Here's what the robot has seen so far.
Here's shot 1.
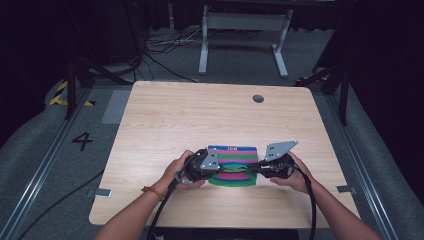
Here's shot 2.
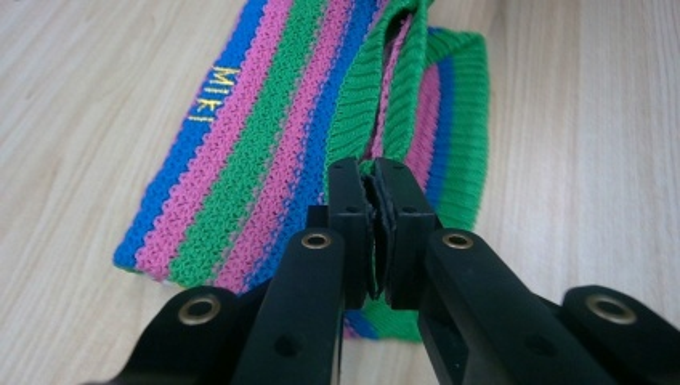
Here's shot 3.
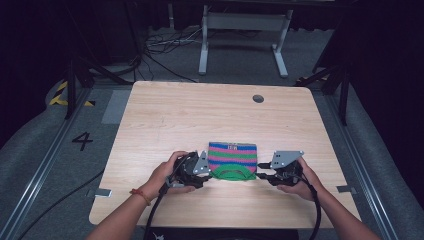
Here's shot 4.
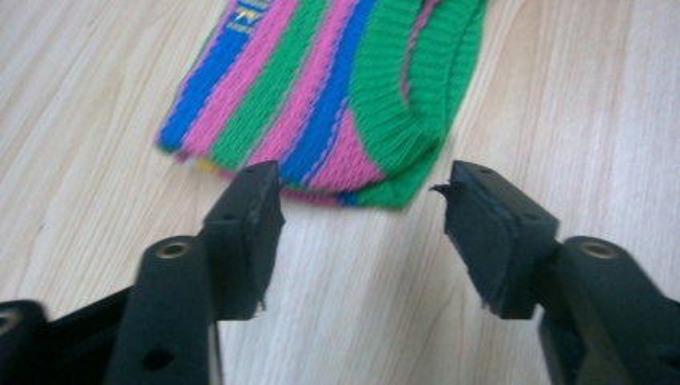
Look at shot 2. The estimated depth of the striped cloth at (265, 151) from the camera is 151 mm.
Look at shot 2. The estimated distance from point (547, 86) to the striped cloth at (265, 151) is 137 mm.
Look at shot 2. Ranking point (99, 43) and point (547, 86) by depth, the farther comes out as point (99, 43).
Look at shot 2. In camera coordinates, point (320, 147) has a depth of 151 mm.
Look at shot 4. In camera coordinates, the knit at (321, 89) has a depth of 155 mm.
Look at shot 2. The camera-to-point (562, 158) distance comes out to 149 mm.
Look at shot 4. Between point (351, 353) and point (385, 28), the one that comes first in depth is point (351, 353).
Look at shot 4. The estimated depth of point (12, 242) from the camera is 204 mm.
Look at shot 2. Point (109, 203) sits 186 mm from the camera.
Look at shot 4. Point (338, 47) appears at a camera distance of 161 mm.
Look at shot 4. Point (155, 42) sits 230 mm from the camera.
